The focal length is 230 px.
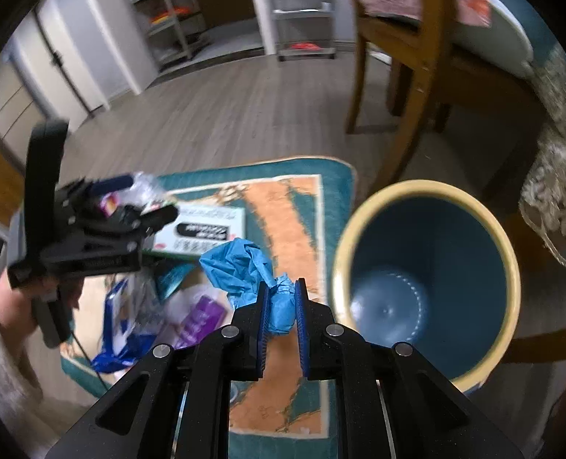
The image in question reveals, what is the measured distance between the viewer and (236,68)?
3.649 ft

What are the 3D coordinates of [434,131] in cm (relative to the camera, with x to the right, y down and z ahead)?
(56.3, -37.2, 64.5)

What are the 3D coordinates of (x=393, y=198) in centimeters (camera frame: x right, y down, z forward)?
(13.2, -3.7, 24.5)

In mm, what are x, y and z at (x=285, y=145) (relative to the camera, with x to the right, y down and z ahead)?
(6, -270, 686)

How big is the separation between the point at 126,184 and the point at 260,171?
19.0cm

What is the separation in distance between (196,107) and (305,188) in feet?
3.121

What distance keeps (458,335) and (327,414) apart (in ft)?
0.766

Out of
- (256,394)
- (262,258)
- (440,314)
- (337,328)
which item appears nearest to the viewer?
(337,328)

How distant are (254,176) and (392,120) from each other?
26.10 inches

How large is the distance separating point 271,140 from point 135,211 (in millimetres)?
540

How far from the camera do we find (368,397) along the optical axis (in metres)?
0.046

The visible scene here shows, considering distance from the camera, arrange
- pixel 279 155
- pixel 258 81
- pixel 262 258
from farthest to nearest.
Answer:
pixel 258 81, pixel 279 155, pixel 262 258

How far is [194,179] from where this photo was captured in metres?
0.342

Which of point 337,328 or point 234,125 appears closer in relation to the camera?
point 337,328

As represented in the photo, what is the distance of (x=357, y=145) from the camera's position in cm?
64.6

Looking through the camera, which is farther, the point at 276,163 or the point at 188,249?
the point at 276,163

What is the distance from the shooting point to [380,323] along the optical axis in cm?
39.1

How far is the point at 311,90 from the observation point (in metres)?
0.838

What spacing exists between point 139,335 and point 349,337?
21.1 centimetres

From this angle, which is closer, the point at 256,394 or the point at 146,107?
the point at 256,394

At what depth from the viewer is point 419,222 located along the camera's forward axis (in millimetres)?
294

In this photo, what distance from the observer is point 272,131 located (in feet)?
2.401

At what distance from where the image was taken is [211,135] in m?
0.779
